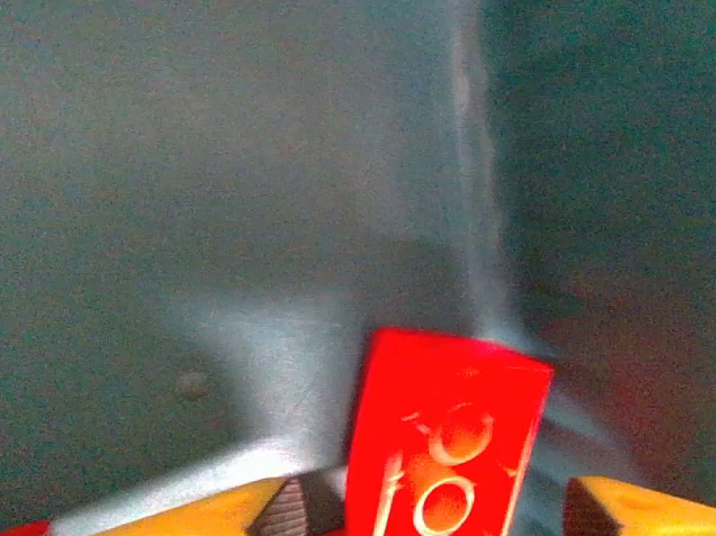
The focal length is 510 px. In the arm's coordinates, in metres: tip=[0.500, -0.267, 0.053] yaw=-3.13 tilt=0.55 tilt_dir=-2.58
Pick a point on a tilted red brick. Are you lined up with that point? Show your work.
Tilted red brick: at (452, 458)
Going straight down, the gripper lands at: (428, 495)
Gap right in the picture ≈ 0.004 m
Gap up in the picture ≈ 0.007 m
Picture right, in the arm's axes = (cos(yaw), sin(yaw)) = (cos(-3.13), sin(-3.13)) = (-1.000, -0.012)
Picture up, in the arm's axes = (-sin(yaw), cos(yaw)) = (0.012, -1.000)
Move = gap right * picture right + gap up * picture up = 0.004 * (-1.000, -0.012) + 0.007 * (0.012, -1.000) = (-0.004, -0.007) m
Target = tip + move = (0.500, -0.267) + (-0.004, -0.007) = (0.496, -0.274) m
Distance to move = sqrt((-0.004)^2 + (-0.007)^2) = 0.008 m
Lined up (within 0.02 m)? 0.008 < 0.02, so yes
